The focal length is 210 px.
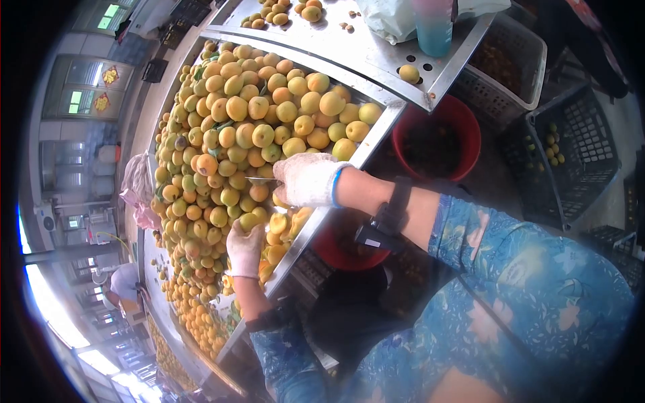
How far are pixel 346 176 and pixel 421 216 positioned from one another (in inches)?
3.99

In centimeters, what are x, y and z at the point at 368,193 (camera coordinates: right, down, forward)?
(3.7, -0.6, 23.7)

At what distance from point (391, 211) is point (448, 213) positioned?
6.9cm

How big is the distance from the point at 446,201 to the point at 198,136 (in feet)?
1.635

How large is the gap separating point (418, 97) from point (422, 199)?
17.9 cm

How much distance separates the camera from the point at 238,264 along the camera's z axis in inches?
12.47

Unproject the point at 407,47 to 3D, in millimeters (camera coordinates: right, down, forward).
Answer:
(149, -318, 335)

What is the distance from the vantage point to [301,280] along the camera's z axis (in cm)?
60.9

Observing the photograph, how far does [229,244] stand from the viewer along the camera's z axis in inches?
13.53

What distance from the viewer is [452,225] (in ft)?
0.705

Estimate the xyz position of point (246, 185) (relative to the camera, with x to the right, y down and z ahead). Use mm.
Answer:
(-207, -29, 449)

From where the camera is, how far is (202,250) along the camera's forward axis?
498 millimetres

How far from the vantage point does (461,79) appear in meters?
0.463

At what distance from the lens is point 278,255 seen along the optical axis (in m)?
0.437

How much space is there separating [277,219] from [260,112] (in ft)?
0.753

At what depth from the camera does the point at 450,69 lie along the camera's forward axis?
0.886ft

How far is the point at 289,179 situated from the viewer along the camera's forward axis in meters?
0.274
